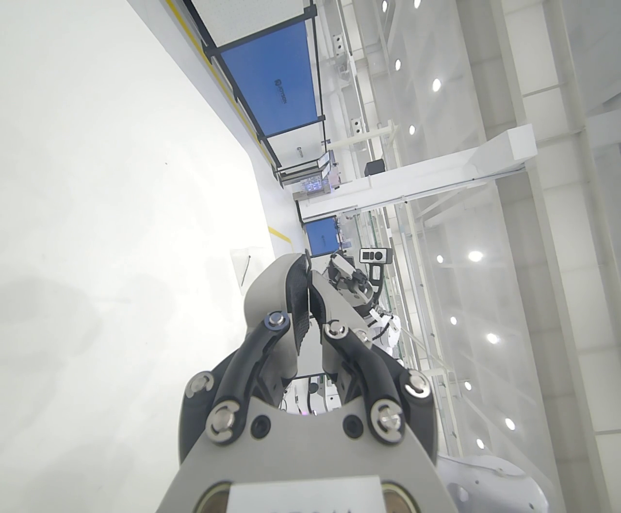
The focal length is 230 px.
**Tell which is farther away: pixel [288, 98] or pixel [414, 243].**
Pixel [414, 243].

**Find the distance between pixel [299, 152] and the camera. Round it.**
~3.1 m.

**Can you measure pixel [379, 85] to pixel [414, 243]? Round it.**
~3.5 m.

